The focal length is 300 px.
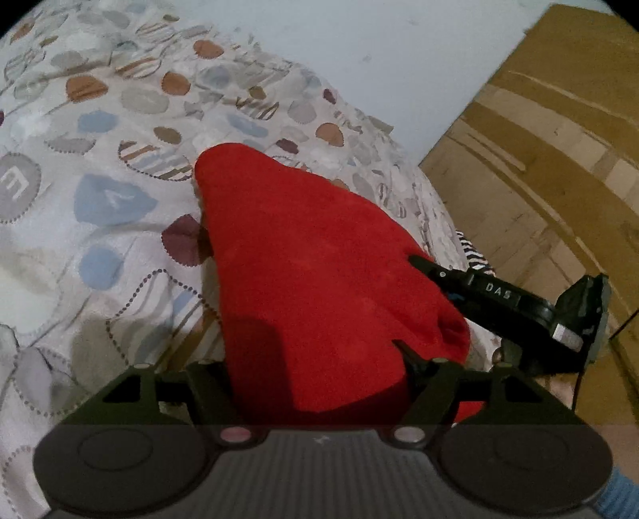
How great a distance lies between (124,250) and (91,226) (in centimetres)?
3.4

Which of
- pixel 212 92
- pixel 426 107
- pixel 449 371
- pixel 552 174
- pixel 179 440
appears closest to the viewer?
pixel 179 440

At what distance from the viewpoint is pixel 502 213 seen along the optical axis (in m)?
1.005

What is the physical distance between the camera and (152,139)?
251 mm

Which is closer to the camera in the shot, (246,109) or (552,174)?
(246,109)

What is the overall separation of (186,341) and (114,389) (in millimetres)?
85

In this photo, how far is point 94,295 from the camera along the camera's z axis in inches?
5.43

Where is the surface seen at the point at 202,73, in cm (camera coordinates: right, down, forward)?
(-19.6, -33.1, 37.0)

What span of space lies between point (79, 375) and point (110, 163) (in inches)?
7.13

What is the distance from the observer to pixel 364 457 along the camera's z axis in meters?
0.051

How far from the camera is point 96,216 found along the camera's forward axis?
0.160 metres

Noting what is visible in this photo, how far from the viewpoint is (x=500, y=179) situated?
41.15 inches

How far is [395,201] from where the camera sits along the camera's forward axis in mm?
561

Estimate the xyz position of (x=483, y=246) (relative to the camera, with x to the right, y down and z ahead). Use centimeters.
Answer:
(63.8, -11.8, 105.5)

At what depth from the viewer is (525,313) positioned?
18.0cm

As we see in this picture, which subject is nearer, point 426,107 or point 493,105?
point 493,105

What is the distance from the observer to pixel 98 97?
0.227 metres

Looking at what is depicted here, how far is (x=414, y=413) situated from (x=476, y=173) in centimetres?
139.6

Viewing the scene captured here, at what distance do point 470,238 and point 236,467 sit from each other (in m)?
1.266

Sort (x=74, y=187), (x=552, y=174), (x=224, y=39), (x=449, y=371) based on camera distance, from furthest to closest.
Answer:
(x=552, y=174)
(x=224, y=39)
(x=74, y=187)
(x=449, y=371)

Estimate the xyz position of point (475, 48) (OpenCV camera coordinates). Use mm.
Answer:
(815, -1220, 1070)

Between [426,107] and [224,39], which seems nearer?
[224,39]

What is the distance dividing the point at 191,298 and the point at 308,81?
0.573m
